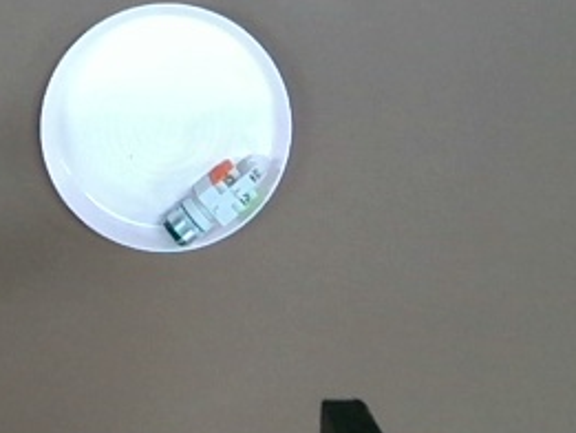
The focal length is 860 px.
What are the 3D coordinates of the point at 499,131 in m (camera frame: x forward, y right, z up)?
(0.681, 0.156, 0.066)

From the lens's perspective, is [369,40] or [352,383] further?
[352,383]

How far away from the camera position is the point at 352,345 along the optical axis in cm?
70.3

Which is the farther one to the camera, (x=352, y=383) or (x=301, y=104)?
(x=352, y=383)

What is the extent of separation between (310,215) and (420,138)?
0.332 ft

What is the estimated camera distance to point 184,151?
63.6 centimetres

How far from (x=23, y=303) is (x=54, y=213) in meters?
0.076

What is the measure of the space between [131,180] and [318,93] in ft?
0.507

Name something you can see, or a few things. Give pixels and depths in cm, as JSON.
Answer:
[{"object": "pink plate", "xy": [166, 129], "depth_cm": 63.0}]

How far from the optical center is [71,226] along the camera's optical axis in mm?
640

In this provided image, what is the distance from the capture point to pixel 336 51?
643 millimetres

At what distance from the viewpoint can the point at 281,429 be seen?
711 mm

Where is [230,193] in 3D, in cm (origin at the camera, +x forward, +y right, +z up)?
(62.6, -4.3, 1.7)

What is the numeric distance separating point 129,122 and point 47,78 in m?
0.069

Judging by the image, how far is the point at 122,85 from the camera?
0.614 m

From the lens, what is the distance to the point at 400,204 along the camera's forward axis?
681mm

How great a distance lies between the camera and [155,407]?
2.257 ft

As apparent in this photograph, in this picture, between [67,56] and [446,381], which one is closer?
[67,56]
